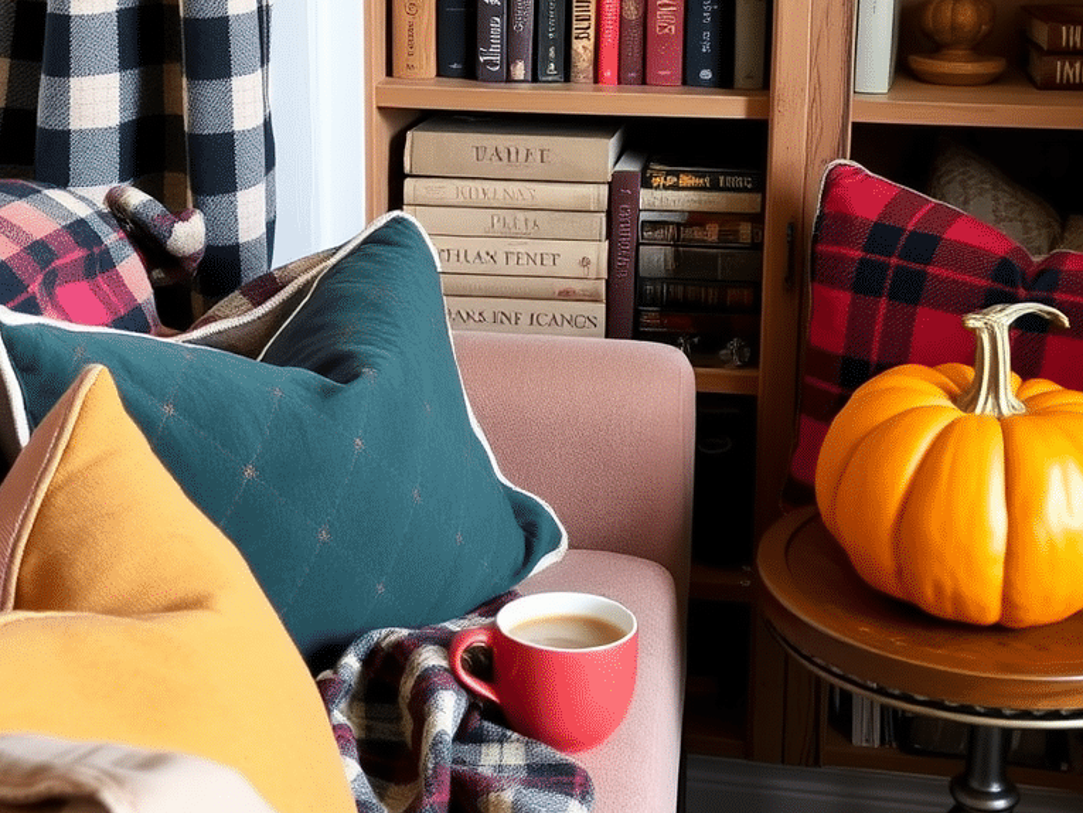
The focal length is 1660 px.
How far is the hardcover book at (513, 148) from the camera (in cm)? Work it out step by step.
Edge pixels: (404, 143), (621, 152)
Real size: about 26.6 cm
Apparent size = sqrt((621 - 404)^2 + (152 - 143)^2) = 217 px
Depth = focal length * real size / apparent size = 1660 * 26.6 / 217 = 203.5 cm
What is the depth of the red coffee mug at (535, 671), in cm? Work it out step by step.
Edge pixels: (450, 669), (637, 669)
Real size: about 13.5 cm
Apparent size = 637 - 450 = 187 px
Depth = focal length * real size / apparent size = 1660 * 13.5 / 187 = 119.8 cm
